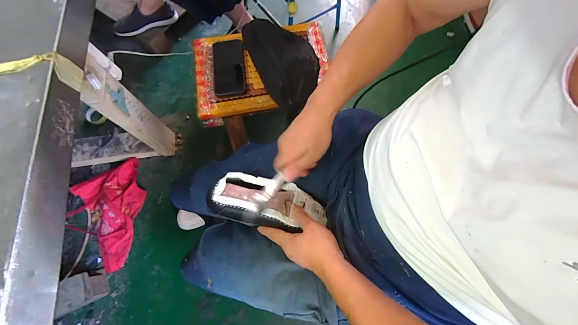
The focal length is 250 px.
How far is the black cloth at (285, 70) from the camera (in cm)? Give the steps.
Edges: (252, 20), (298, 114)
Physical size ≈ 25.6 cm
Apparent size = √((298 − 252)² + (114 − 20)²) = 105 px
Depth = focal length × physical size / apparent size = 250 × 25.6 / 105 = 61.0 cm
